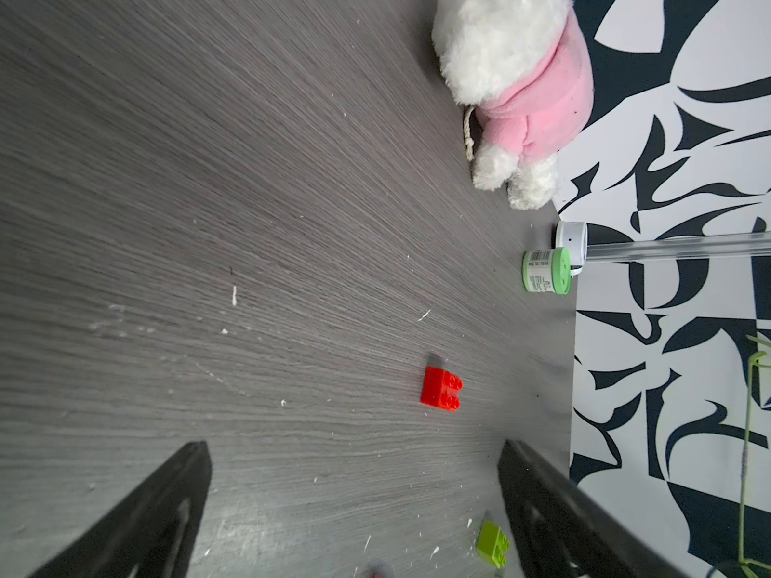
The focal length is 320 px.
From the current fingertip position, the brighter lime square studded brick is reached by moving one hundred seventy millimetres right, three hundred thirty-seven millimetres down and one hundred forty-one millimetres forward.
